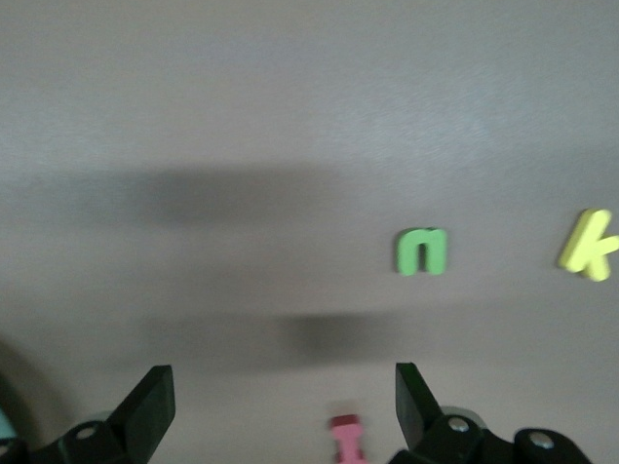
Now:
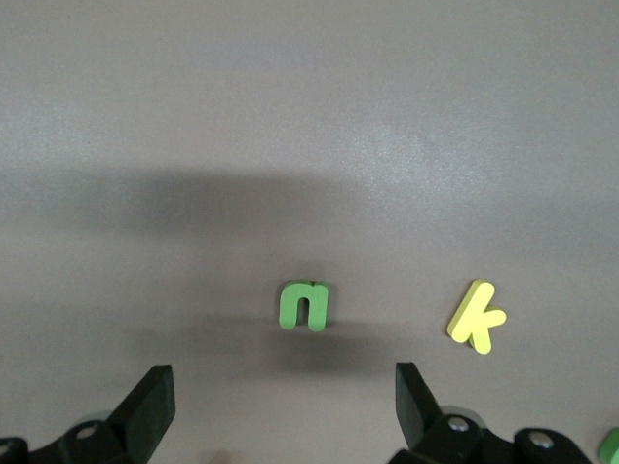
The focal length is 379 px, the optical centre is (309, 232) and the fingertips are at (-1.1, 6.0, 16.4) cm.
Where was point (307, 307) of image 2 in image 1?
[424, 252]
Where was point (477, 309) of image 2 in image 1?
[591, 238]
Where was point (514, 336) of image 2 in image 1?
out of view
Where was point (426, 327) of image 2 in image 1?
[540, 260]
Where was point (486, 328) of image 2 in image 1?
[602, 255]
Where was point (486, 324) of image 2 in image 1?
[601, 251]
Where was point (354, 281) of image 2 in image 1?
[468, 222]
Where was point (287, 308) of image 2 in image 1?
[406, 255]
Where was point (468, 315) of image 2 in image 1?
[583, 244]
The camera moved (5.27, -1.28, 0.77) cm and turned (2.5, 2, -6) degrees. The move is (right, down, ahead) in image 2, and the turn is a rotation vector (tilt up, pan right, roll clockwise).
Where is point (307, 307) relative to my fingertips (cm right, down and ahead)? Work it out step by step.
Same point in image 1: (424, 252)
Lens distortion: small
Without the rotation = (424, 252) rotated by (-2.5, -2, 6) degrees = (407, 279)
Parallax in x = 407 - 307 = 100 px
Pixels from centre = 407 - 309 = 98 px
Depth = (focal length × move right - pixels from centre × move ahead) / parallax = (379 × 5.27 - 98 × 0.77) / 100 = (1997.33 - 75.46) / 100 = 1921.87 / 100 = 19.2 cm
Right of the camera = (x - centre x) × depth / focal length = (307 - 309) × 19.2 / 379 = -0.1 cm
Down from the camera = (y - centre y) × depth / focal length = (307 - 232) × 19.2 / 379 = 3.8 cm
From the fingertips = (right, down, depth) - fingertips = (-0.1, 3.8, 19.2) - (-1.1, 6.0, 16.4) = (1.0, -2.2, 2.8) cm
Between the fingers? no
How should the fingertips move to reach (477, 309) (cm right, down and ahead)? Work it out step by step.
Same point in image 1: (591, 238)
Lens distortion: small
Without the rotation = (591, 238) rotated by (-2.5, -2, 6) degrees = (569, 282)
Parallax in x = 569 - 477 = 92 px
Pixels from centre = 569 - 309 = 260 px
Depth = (focal length × move right - pixels from centre × move ahead) / parallax = (379 × 5.27 - 260 × 0.77) / 92 = (1997.33 - 200.2) / 92 = 1797.13 / 92 = 19.5 cm
Right of the camera = (x - centre x) × depth / focal length = (477 - 309) × 19.5 / 379 = 8.6 cm
Down from the camera = (y - centre y) × depth / focal length = (309 - 232) × 19.5 / 379 = 4.0 cm
From the fingertips = (right, down, depth) - fingertips = (8.6, 4.0, 19.5) - (-1.1, 6.0, 16.4) = (9.7, -2.0, 3.1) cm
Between the fingers? no
